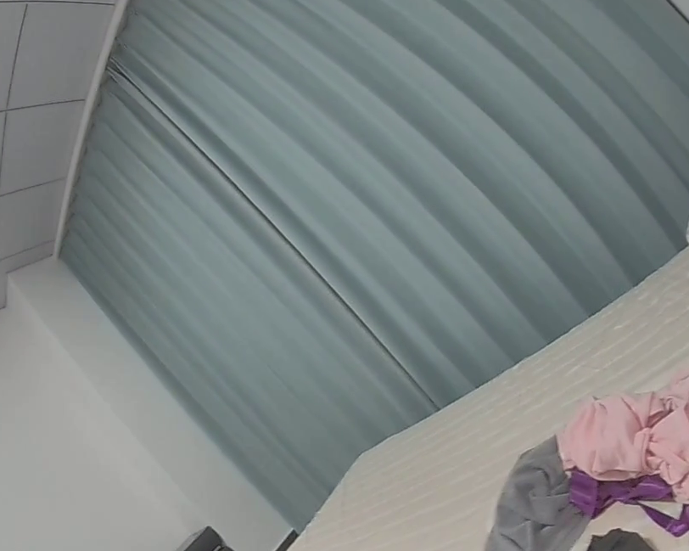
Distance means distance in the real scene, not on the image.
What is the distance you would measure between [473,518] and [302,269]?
4.974ft

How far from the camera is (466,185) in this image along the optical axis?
1.68 metres

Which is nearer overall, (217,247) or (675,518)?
(675,518)

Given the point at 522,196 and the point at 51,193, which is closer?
the point at 522,196

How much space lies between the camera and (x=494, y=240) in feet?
5.52

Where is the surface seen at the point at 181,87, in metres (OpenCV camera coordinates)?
(-0.784, -0.979, 2.119)

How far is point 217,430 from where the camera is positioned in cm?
285.4

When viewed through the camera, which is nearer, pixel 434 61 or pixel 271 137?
pixel 434 61

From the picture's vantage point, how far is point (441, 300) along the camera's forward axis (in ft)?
6.07

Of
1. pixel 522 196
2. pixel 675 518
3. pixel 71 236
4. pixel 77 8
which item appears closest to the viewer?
pixel 675 518

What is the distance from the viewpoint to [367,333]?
2.06 meters

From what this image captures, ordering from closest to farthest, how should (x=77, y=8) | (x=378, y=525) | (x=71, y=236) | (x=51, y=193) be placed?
(x=378, y=525), (x=77, y=8), (x=51, y=193), (x=71, y=236)

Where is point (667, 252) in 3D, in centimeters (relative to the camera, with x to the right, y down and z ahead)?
(111.9, -13.3, 139.6)

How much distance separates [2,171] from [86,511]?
227.0 cm

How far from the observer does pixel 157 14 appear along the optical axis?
2045mm

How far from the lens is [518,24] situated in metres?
1.44

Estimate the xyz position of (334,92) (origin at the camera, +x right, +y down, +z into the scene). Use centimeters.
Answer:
(-2.7, -74.7, 179.7)

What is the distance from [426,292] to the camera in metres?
1.87

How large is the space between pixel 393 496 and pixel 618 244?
3.814ft

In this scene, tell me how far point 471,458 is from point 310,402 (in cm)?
143.8

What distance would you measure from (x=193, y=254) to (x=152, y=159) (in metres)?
0.59

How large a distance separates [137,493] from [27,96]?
2636mm

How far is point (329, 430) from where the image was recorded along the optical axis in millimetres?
2350
